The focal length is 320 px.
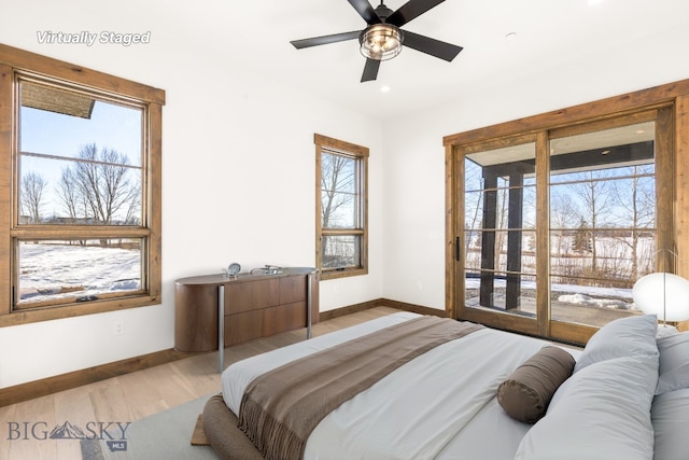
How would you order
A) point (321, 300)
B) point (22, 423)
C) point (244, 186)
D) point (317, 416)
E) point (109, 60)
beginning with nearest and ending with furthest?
point (317, 416) < point (22, 423) < point (109, 60) < point (244, 186) < point (321, 300)

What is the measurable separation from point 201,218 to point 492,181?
352cm

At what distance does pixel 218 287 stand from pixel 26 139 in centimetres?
180

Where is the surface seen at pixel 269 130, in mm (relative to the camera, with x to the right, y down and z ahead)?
(-896, -1187, 3840)

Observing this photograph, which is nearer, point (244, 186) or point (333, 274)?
point (244, 186)

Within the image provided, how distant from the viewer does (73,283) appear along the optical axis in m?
2.63

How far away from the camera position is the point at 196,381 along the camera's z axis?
8.73ft

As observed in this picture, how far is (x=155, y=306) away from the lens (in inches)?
116

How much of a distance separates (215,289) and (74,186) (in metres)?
1.40

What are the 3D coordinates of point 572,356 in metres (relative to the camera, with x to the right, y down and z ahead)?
(1.21, 0.67, 1.70)

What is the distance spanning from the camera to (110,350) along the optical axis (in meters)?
2.70

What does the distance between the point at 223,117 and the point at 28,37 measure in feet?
4.92

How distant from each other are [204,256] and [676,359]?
3381 mm

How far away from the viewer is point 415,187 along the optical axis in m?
4.85

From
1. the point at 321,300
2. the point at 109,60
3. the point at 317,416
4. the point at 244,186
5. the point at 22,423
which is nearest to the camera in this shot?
the point at 317,416

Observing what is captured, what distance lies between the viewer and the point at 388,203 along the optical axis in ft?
17.1

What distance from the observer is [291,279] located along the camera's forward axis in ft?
11.2

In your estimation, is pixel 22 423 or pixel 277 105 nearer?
pixel 22 423

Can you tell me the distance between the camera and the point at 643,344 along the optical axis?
1.29 meters

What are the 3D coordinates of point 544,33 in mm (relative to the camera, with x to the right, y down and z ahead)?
(1839, -1804, 2951)

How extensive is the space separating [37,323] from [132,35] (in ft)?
8.16

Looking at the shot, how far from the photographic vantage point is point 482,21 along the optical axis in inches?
109

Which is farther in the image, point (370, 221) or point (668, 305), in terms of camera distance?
point (370, 221)
